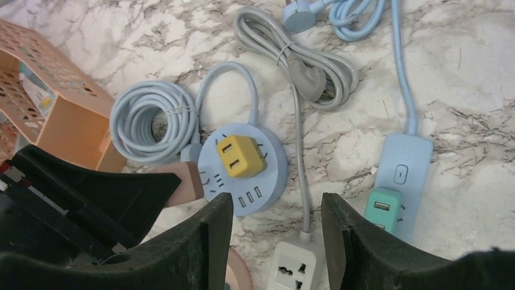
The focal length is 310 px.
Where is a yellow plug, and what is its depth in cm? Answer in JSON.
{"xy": [238, 151], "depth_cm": 30.7}
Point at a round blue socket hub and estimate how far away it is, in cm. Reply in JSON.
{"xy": [255, 191], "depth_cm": 34.9}
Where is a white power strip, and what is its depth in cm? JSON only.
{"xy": [295, 273], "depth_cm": 32.8}
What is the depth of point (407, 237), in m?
0.291
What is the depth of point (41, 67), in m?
0.429
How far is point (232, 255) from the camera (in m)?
0.378
